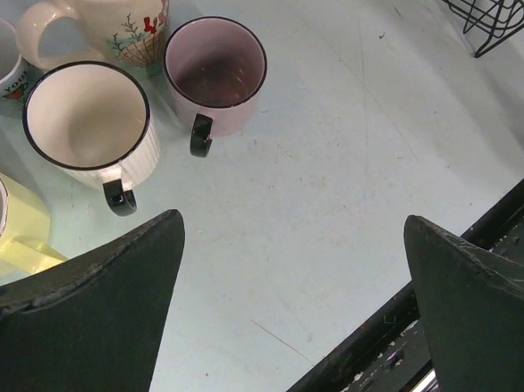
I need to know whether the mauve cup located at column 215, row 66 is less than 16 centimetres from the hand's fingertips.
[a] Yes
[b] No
b
